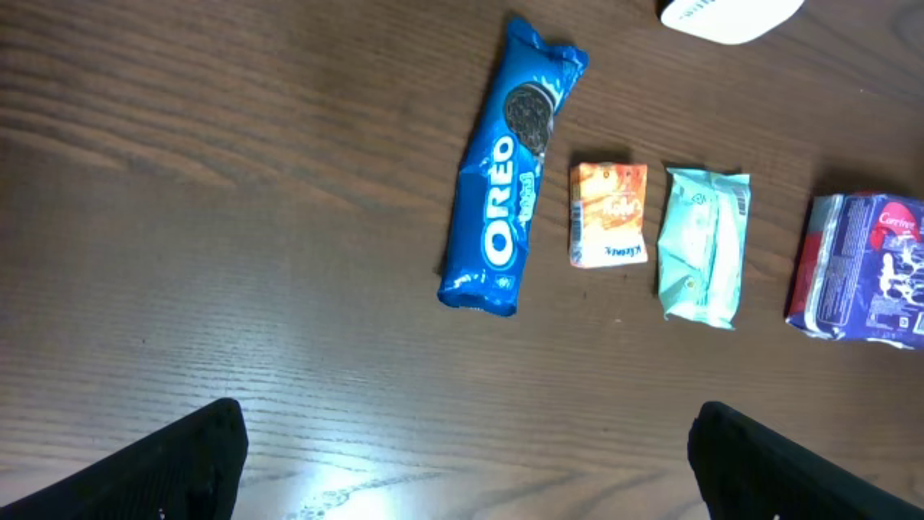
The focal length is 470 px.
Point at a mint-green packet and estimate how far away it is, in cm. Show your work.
Location: (700, 243)
Edge pixels: (694, 319), (709, 172)
Size in the image = sqrt((709 - 694)^2 + (319 - 172)^2) = 148 px
True size ≈ 11.6 cm
Depth = focal length * true size / size in the image = 470 * 11.6 / 148 = 36.8 cm
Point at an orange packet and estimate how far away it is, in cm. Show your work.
Location: (608, 185)
Edge pixels: (608, 163), (608, 265)
Size in the image = 265 - 163 = 102 px
True size ≈ 7.2 cm
Depth = focal length * true size / size in the image = 470 * 7.2 / 102 = 33.2 cm
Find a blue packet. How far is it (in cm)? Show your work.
Location: (540, 72)
Edge pixels: (468, 306), (544, 44)
Size in the image = sqrt((544 - 468)^2 + (306 - 44)^2) = 273 px
True size ≈ 18.5 cm
Depth = focal length * true size / size in the image = 470 * 18.5 / 273 = 31.8 cm
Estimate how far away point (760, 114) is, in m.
0.398
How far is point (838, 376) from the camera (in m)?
0.453
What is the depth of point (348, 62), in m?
0.302
